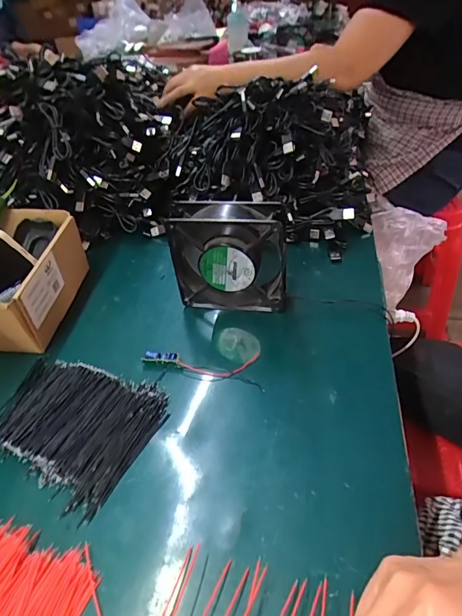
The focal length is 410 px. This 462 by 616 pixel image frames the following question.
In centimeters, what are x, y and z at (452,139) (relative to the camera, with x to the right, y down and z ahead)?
(49.7, -37.9, 92.5)

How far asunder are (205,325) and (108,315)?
0.12m

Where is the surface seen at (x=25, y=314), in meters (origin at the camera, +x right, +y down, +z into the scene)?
(-0.210, 0.007, 0.420)

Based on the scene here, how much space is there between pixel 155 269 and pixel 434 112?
2.479 ft

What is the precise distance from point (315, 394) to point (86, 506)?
0.713 ft

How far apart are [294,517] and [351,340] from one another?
0.621 ft

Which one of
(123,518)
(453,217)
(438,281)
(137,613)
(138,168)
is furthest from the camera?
(438,281)

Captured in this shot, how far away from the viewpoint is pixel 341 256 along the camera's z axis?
0.53 metres

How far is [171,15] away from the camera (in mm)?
1278

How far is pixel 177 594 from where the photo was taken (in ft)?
0.92

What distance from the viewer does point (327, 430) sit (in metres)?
0.36

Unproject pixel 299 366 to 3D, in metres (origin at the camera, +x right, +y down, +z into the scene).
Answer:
(0.070, 0.059, 0.418)

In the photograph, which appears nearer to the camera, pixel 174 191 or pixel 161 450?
pixel 161 450

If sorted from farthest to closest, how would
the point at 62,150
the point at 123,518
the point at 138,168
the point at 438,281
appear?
1. the point at 438,281
2. the point at 138,168
3. the point at 62,150
4. the point at 123,518

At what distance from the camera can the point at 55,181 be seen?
52.7cm

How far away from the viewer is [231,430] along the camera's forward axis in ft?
1.19

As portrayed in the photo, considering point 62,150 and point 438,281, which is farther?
point 438,281

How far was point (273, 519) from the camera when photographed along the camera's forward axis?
0.31 m

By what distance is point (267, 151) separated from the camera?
55.4 cm

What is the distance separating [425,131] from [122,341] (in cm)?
85.4

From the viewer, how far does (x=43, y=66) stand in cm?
53.5

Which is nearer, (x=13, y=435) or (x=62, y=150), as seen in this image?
(x=13, y=435)

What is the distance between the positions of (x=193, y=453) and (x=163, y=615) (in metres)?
0.11
